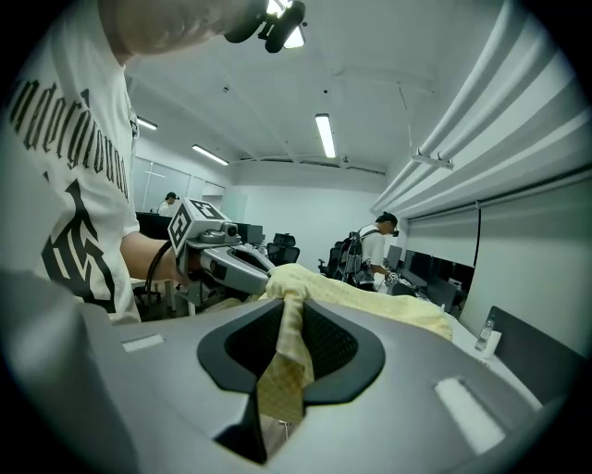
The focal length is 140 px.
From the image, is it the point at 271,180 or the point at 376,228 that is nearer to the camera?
the point at 376,228

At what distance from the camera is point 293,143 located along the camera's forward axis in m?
3.248

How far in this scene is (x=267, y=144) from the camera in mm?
3531

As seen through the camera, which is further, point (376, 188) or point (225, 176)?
point (225, 176)

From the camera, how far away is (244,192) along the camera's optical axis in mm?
4591

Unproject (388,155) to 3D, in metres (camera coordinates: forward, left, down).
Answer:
(2.754, -2.187, -1.867)

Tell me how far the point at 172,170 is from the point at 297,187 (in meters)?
3.550

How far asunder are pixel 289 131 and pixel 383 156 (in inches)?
92.80

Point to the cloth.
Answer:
(285, 356)

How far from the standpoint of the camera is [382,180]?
3416 mm

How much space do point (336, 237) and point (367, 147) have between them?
237.8 centimetres

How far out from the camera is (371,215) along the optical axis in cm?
348.2

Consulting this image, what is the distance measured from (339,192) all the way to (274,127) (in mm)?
2355

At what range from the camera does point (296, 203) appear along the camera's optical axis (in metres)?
4.067

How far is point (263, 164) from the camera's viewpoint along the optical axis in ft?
14.618

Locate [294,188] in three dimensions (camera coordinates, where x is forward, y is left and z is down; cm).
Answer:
(410.7, 7.4, -137.0)

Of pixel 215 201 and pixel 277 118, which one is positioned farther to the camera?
pixel 215 201

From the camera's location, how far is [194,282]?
160 mm
